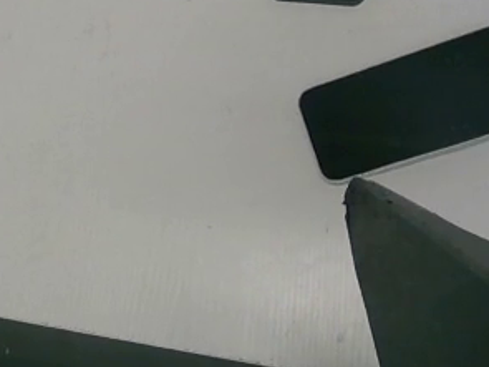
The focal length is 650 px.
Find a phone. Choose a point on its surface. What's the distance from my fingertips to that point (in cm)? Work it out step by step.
Where the fingertips would meet: pixel (158, 193), depth ≈ 14.9 cm
Phone: pixel (469, 87), depth ≈ 41.7 cm
Ahead = object depth − fingertip depth = 41.7 − 14.9 = 26.8 cm
Right of the fingertips ≈ 19.9 cm
Down from the fingertips ≈ -3.7 cm
Straight-line distance = √(ahead² + right² + down²) = √(26.8² + 19.9² + (-3.7)²) = 33.6 cm
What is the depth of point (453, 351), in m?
0.094
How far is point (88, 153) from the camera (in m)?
0.498
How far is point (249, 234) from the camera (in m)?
0.438
